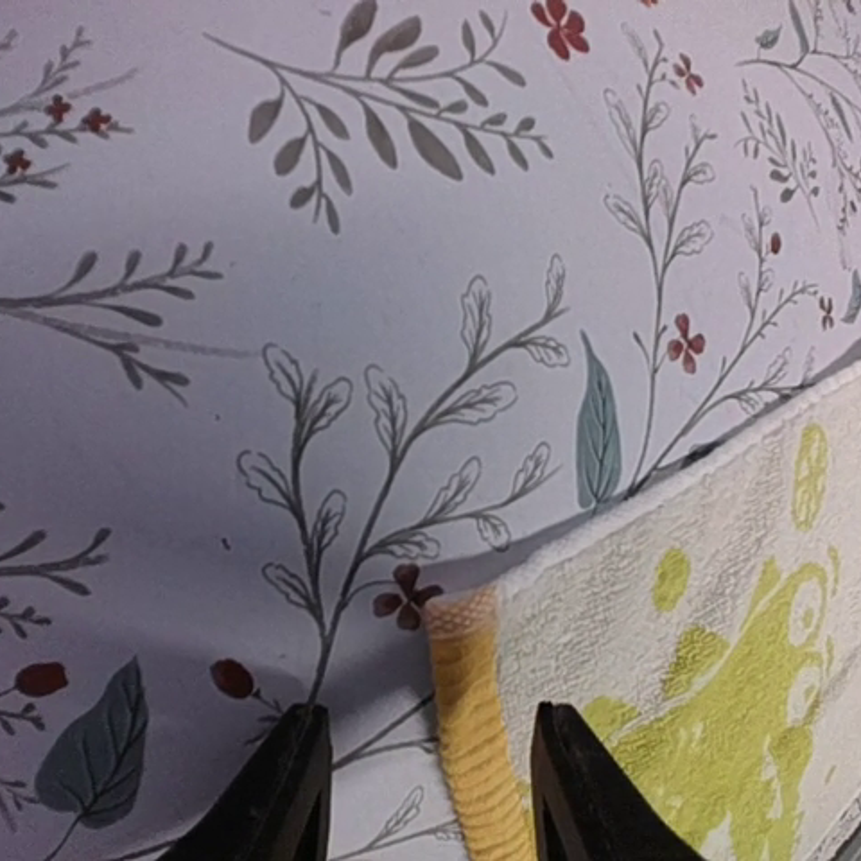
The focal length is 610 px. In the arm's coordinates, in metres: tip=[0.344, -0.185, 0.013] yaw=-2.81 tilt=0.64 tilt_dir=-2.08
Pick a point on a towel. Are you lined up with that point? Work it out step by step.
Towel: pixel (761, 628)
Spot straight below the gripper: (402, 704)
Error right in the image ≈ 0.116 m
Error up in the image ≈ -0.013 m (measured in the arm's xy plane; from this camera angle, the point appears above the landing spot)
Image right, in the arm's axes = (cos(yaw), sin(yaw)) = (cos(-2.81), sin(-2.81)) = (-0.946, -0.326)
Image up, in the arm's axes = (-sin(yaw), cos(yaw)) = (0.326, -0.946)
Move = error right × image right + error up × image up = 0.116 × (-0.946, -0.326) + (-0.013) × (0.326, -0.946) = (-0.114, -0.026) m
Target = tip + move = (0.344, -0.185) + (-0.114, -0.026) = (0.230, -0.211) m
Length of the move = √((-0.114)² + (-0.026)²) = 0.117 m
Lined up (within 0.02 m)? 0.117 ≥ 0.02, so no
